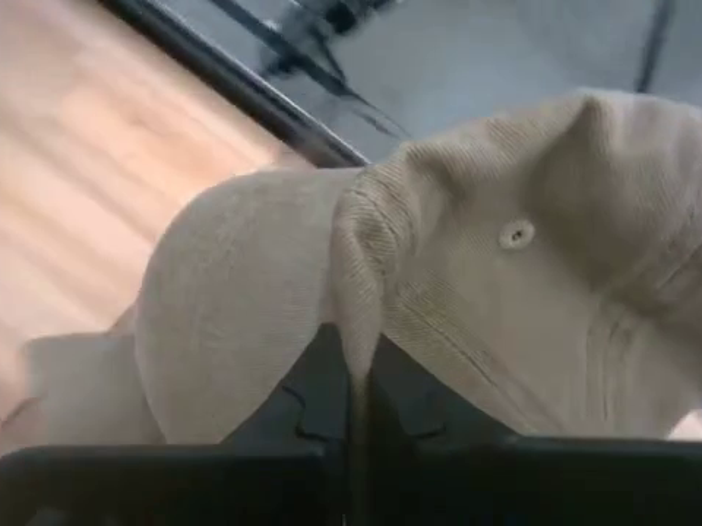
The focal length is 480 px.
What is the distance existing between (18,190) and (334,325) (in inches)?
10.90

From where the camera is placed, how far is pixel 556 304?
183 millimetres

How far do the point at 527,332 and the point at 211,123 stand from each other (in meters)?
0.287

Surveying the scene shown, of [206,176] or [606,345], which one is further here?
[206,176]

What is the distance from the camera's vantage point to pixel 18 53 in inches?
12.40

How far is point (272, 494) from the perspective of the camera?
0.035m

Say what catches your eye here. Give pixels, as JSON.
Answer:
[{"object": "top button", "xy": [514, 235]}]

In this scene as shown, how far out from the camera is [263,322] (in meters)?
0.128

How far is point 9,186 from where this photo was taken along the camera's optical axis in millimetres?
279

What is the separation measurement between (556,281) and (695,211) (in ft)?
0.152

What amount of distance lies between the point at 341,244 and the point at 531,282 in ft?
0.331

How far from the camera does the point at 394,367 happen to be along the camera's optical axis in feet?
0.274

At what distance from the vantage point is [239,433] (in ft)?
0.194

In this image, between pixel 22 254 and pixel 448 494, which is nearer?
pixel 448 494

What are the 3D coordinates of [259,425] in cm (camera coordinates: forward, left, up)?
(6.1, 1.2, -2.1)

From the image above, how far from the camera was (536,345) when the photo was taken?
7.16 inches

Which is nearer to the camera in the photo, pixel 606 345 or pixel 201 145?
pixel 606 345

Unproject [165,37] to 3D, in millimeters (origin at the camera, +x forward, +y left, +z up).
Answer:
(368, 149, 182)
